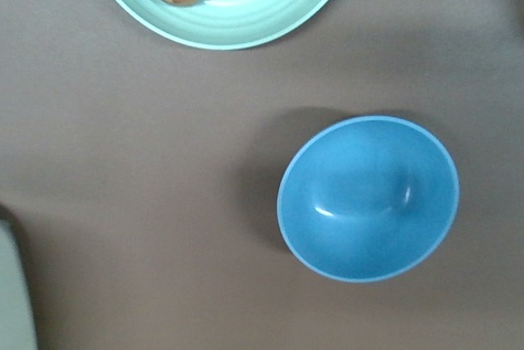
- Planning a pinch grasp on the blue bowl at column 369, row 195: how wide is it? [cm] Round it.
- Approx. 13 cm
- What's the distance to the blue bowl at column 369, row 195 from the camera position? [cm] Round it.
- Approx. 37 cm
